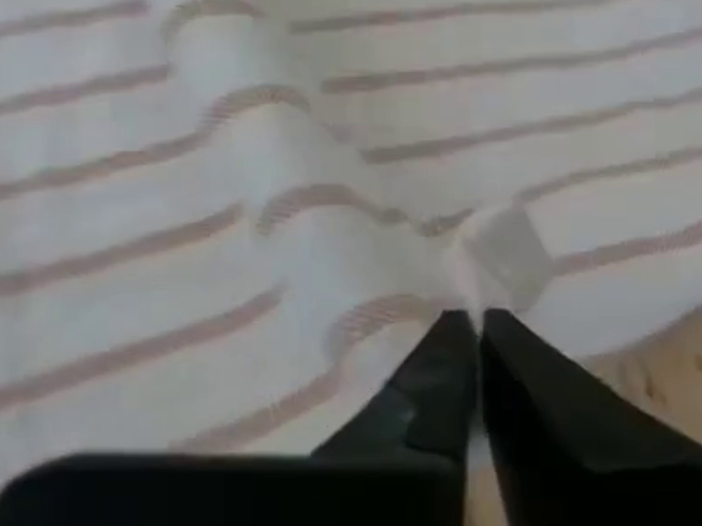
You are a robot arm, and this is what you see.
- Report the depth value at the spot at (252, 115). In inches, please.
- It's 7.7 inches away.
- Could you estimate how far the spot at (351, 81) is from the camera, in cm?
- About 22.0 centimeters.
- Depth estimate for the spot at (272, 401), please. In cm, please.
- Around 17.6 centimeters.
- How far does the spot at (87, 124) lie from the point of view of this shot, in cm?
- Estimated at 20.9 centimeters.
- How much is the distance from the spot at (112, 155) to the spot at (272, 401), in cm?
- Just about 10.0 centimeters.
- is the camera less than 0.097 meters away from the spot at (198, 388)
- No.
